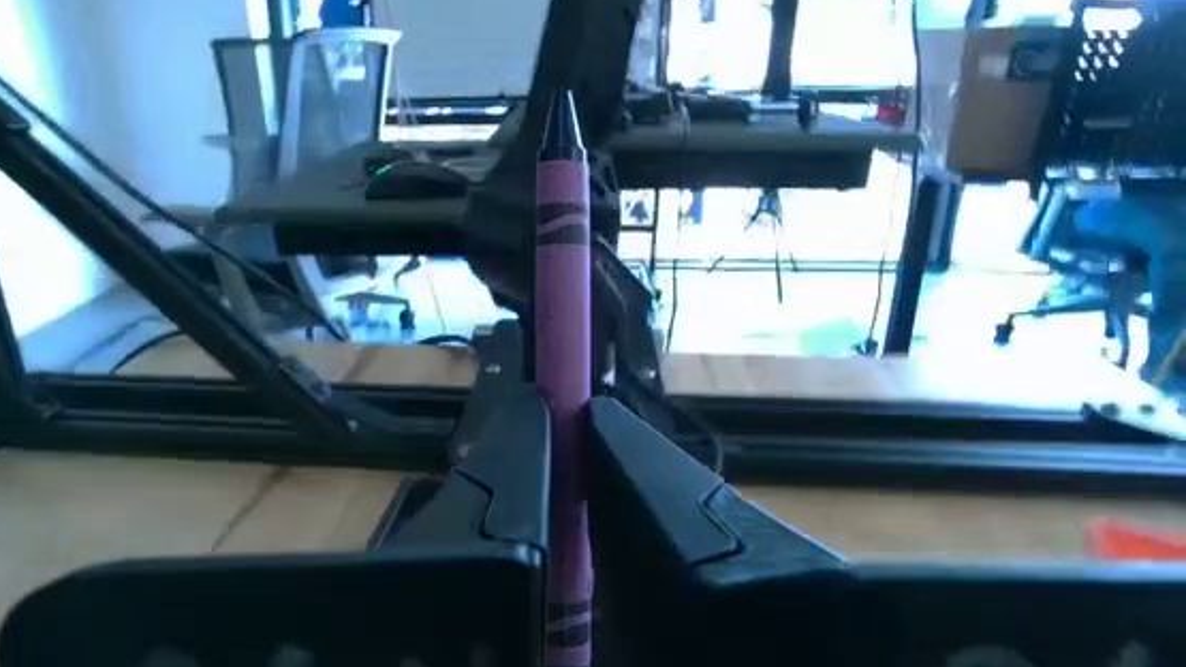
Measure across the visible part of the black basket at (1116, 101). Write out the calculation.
True size: about 40.6 cm
Edges: (1113, 1), (1113, 174)
Apparent size = 174 - 1 = 173 px
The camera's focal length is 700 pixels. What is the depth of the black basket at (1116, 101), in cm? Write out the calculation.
Depth = focal length * true size / apparent size = 700 * 40.6 / 173 = 164.3 cm
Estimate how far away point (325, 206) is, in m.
0.798
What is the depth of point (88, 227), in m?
0.381
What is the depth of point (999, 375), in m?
0.491
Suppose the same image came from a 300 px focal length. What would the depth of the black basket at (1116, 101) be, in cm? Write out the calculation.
Depth = focal length * true size / apparent size = 300 * 40.6 / 173 = 70.4 cm
